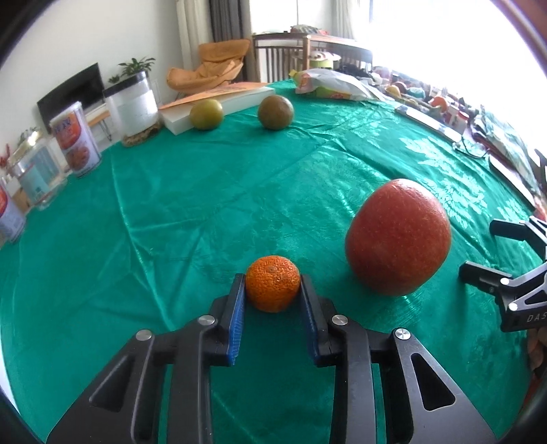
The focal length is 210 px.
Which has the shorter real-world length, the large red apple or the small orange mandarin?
The small orange mandarin
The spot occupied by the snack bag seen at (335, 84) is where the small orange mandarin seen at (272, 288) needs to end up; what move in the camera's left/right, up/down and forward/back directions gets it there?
Right: 5.0 in / up: 12.3 in / forward: 9.1 in
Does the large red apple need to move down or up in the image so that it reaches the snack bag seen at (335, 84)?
Up
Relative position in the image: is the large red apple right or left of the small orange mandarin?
Right
